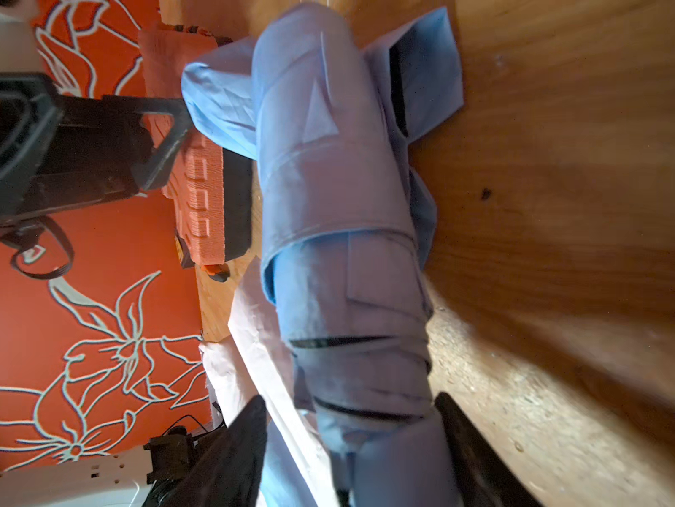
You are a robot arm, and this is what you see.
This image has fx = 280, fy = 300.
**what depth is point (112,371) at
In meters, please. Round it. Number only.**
0.67

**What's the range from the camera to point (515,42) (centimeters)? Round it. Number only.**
8

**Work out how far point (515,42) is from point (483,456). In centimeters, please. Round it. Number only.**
11

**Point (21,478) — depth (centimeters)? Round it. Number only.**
34

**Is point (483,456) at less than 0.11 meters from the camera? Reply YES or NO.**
YES

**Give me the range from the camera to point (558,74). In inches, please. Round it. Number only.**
3

